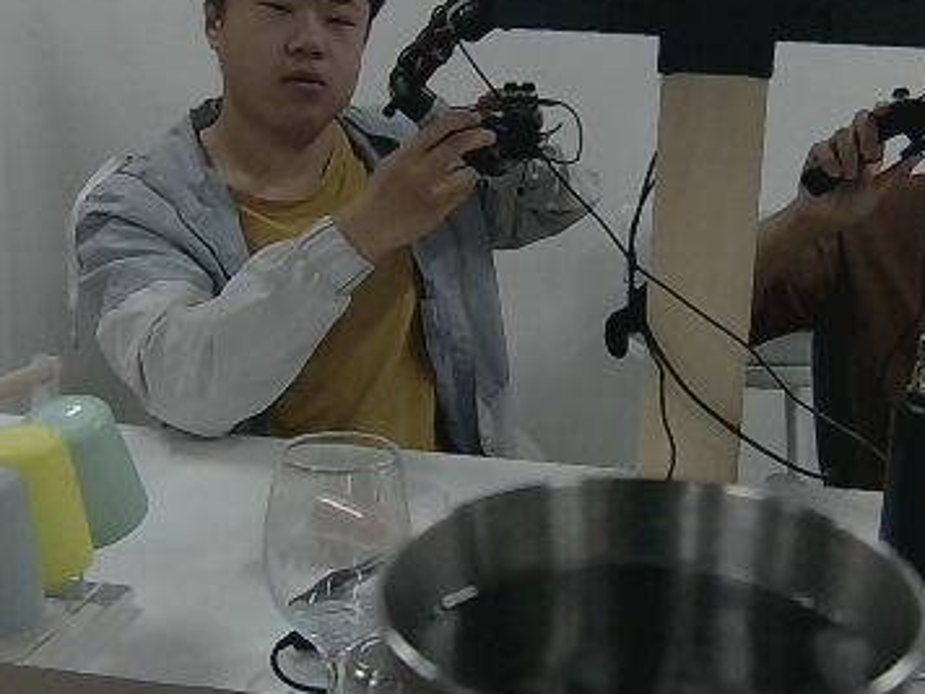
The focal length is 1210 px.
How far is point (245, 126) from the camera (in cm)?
131.2
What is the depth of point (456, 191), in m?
1.148
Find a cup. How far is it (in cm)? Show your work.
Pixel: (113, 489)
Opposite edges: (60, 396), (129, 530)
Size in pixels = √((129 − 60)² + (530 − 396)²) = 151 px
Real size ≈ 9.8 cm
Distance = focal length × real size / size in pixels = 1210 × 9.8 / 151 = 78.5 cm
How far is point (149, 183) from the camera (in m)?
1.333
